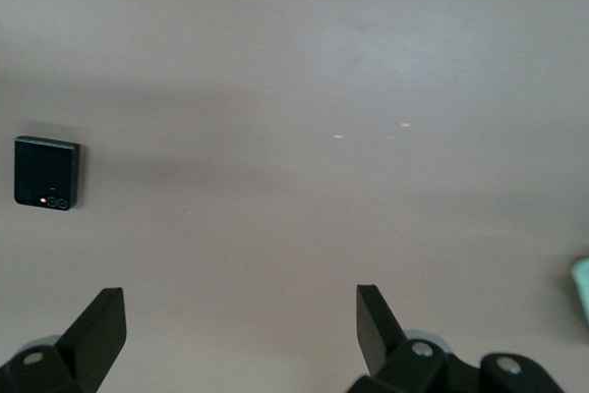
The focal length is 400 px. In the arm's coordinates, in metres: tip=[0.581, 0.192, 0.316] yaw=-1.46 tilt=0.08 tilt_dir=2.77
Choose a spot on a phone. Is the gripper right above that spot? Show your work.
Phone: at (47, 173)
Spot straight below the gripper: (264, 151)
Gap right in the image ≈ -0.259 m
Gap up in the image ≈ -0.021 m
Image right, in the arm's axes = (cos(yaw), sin(yaw)) = (cos(-1.46), sin(-1.46)) = (0.111, -0.994)
Image up, in the arm's axes = (-sin(yaw), cos(yaw)) = (0.994, 0.111)
Move = gap right × image right + gap up × image up = -0.259 × (0.111, -0.994) + (-0.021) × (0.994, 0.111) = (-0.050, 0.255) m
Goal = tip + move = (0.581, 0.192) + (-0.050, 0.255) = (0.531, 0.447) m
Distance to move = √((-0.050)² + 0.255²) = 0.260 m
Lined up (within 0.02 m)? 0.260 ≥ 0.02, so no
